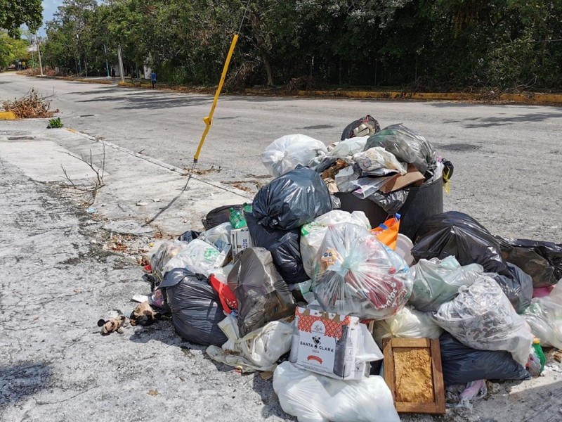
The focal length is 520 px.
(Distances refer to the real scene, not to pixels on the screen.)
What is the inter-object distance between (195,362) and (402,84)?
20.0 metres

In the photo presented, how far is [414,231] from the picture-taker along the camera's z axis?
3816mm

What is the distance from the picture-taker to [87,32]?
60.2 meters

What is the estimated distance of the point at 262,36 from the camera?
2556 centimetres

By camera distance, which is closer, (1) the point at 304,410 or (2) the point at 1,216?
(1) the point at 304,410

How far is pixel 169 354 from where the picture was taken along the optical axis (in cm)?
309

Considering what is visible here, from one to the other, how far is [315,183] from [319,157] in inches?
34.5

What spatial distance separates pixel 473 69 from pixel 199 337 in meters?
17.8

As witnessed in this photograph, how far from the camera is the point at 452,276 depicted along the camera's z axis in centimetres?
290

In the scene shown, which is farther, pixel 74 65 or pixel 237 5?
pixel 74 65

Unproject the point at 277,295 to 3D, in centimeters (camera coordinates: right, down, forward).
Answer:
(-2, 50, 305)

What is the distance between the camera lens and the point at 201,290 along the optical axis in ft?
10.7

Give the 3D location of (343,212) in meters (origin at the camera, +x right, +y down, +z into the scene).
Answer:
(0.42, 0.01, 3.49)

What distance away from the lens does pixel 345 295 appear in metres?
2.73

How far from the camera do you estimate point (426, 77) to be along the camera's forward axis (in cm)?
1981

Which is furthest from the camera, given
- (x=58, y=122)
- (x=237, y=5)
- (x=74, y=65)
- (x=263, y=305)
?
(x=74, y=65)

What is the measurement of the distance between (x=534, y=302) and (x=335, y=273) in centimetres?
129

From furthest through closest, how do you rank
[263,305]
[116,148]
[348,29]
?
[348,29]
[116,148]
[263,305]

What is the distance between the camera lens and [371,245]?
2.93 metres

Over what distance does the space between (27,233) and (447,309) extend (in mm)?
4217

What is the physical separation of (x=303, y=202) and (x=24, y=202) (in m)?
4.40

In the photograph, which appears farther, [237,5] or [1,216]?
[237,5]

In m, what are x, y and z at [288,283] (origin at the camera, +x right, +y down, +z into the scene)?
(0.05, 0.45, 3.26)
